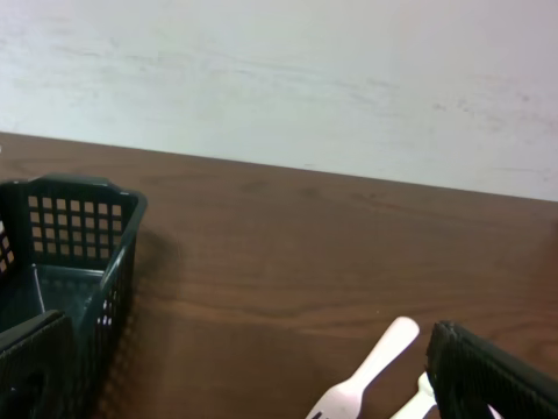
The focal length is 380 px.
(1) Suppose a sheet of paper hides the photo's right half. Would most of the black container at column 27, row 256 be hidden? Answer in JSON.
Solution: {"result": "no"}
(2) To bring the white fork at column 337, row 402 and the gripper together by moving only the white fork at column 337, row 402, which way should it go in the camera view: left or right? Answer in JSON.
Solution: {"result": "left"}
